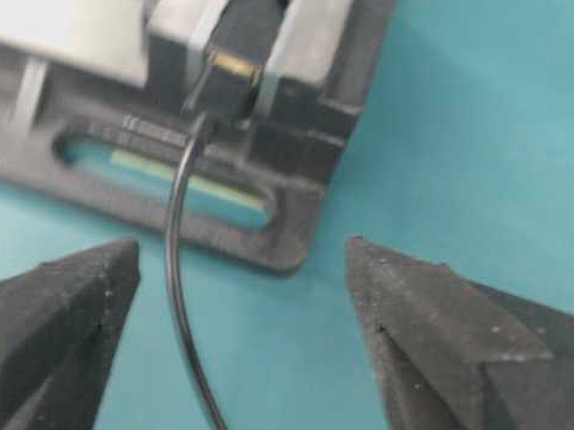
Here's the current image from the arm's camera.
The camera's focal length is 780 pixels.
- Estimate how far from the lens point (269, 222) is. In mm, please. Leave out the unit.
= 249
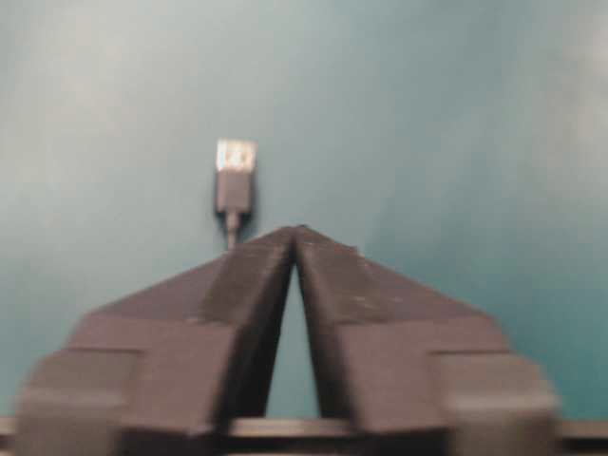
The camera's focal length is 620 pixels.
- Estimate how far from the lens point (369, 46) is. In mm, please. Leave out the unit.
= 257
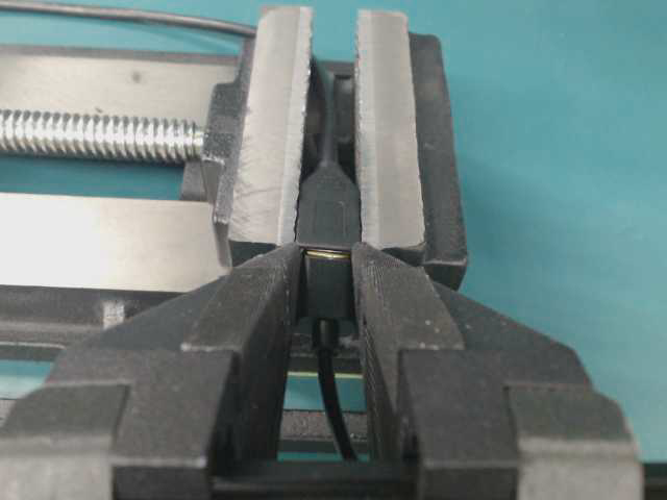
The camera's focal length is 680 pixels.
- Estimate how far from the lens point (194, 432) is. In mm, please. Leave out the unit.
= 71
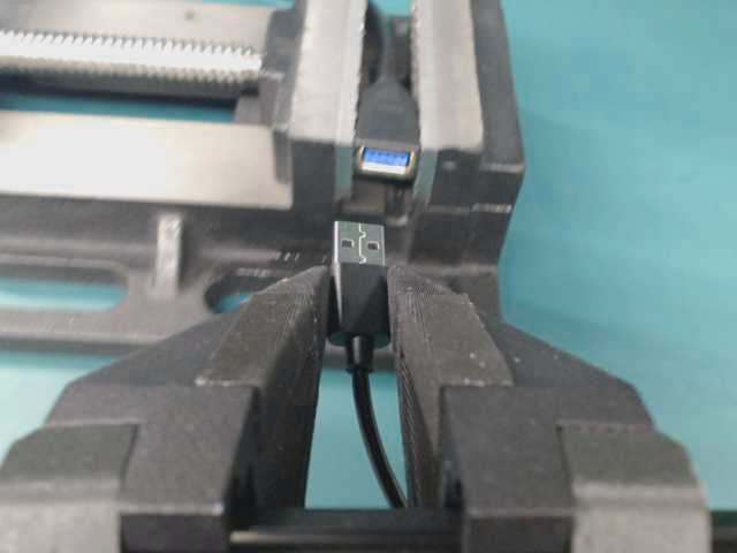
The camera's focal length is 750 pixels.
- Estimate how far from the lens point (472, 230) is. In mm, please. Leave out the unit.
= 222
